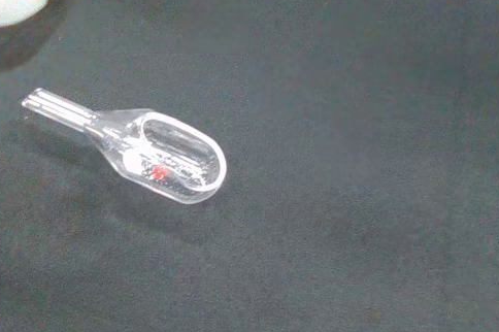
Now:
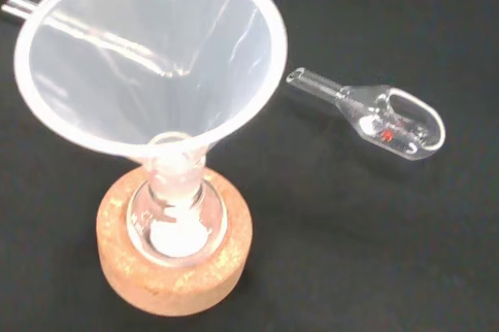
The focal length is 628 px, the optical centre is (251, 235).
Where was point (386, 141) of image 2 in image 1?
[154, 180]
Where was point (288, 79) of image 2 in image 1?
[24, 102]
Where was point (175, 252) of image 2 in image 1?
out of view
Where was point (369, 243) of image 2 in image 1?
[110, 319]
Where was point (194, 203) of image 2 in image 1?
out of view
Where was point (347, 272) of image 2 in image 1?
out of view
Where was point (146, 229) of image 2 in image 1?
out of view
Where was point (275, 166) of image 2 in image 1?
out of view
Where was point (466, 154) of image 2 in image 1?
[262, 193]
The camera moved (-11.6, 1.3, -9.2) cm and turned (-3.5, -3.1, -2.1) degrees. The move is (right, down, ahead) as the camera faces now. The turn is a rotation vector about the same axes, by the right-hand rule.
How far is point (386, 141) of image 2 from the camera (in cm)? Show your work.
Same point in image 1: (154, 180)
Lens distortion: small
Without the rotation = (154, 180) rotated by (3.5, 3.1, 2.1) degrees = (191, 139)
Disparity in x = 191 - 386 = -195 px
Pixels from centre = 191 - 251 = -60 px
Depth = (focal length * move right - pixels from centre * move ahead) / disparity = (628 * (-11.6) - (-60) * (-9.2)) / (-195) = (-7284.8 - 552) / (-195) = -7836.8 / (-195) = 40.2 cm
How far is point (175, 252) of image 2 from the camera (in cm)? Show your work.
Same point in image 1: out of view, so can't triangulate
Depth by eye: about 30.7 cm
